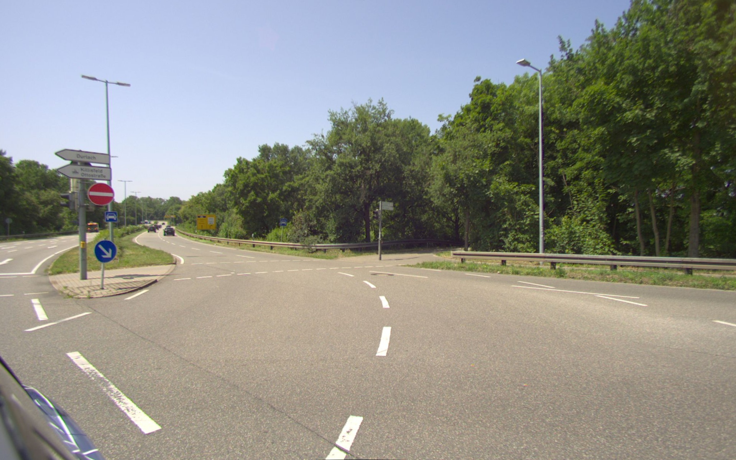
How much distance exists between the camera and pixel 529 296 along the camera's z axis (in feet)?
28.8

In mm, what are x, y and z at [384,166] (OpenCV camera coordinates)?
(1473, -4045, 25568)

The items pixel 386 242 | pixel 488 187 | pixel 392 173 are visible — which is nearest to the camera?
pixel 488 187

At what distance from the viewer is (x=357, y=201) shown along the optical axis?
2614 centimetres

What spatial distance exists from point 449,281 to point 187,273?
978 centimetres

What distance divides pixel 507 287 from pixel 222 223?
183ft

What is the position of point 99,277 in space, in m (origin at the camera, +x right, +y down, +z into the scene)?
(-9.35, 1.69, 13.61)

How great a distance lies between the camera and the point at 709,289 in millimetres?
10302

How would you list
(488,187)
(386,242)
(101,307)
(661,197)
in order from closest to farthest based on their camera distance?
(101,307) → (661,197) → (488,187) → (386,242)

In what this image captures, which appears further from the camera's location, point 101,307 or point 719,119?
point 719,119

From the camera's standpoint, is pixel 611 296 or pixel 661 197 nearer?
pixel 611 296

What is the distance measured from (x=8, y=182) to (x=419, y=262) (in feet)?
244

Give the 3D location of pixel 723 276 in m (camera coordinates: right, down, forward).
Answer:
(11.72, 1.49, 12.41)

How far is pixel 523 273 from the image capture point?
14387mm

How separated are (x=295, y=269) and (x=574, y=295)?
37.2 ft

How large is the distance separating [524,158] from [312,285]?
912 inches

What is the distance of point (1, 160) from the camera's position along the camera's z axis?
199ft

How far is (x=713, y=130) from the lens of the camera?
13511 mm

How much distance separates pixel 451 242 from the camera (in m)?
38.5

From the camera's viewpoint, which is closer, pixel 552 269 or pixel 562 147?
pixel 552 269

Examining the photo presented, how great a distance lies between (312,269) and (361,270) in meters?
2.14

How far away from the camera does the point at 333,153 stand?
27251 millimetres

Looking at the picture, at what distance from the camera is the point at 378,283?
1181 cm
